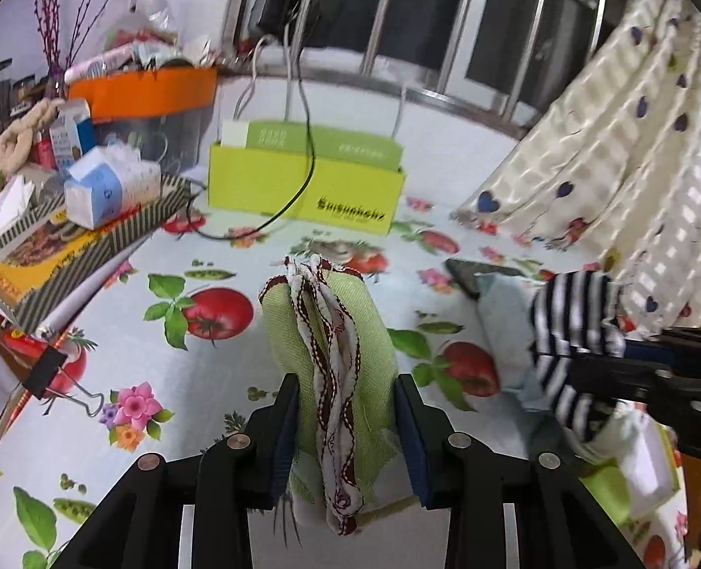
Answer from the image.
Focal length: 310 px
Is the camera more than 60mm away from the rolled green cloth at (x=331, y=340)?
yep

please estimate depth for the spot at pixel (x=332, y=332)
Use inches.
4.1in

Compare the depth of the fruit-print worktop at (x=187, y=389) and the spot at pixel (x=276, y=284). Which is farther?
the fruit-print worktop at (x=187, y=389)

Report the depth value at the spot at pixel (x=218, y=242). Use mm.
341mm

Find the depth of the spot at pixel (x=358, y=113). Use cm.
50.5cm

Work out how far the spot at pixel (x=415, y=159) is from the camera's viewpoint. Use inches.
21.5in

